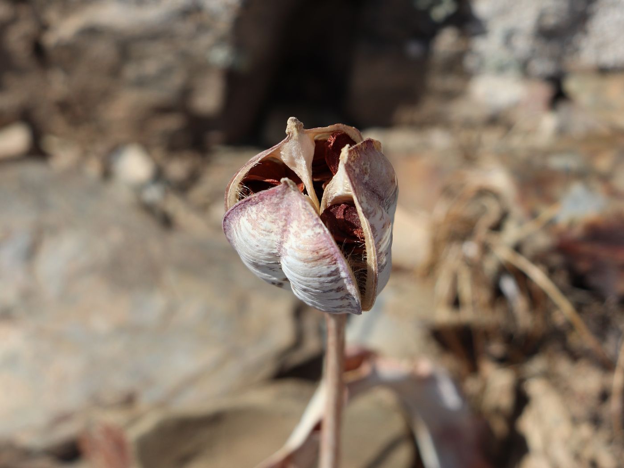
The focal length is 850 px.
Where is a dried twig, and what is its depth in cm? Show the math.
Position in the image: (553, 296)
Opposite edges: (495, 241), (613, 367)
Span in the image = sqrt((613 - 495)^2 + (367 - 241)^2) = 173 px
Actual span ≈ 2.8 cm
Distance from the camera = focal length * actual span / span in the image = 850 * 2.8 / 173 = 13.8 cm
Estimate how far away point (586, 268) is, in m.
0.144
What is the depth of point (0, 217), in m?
0.172
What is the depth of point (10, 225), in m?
0.171
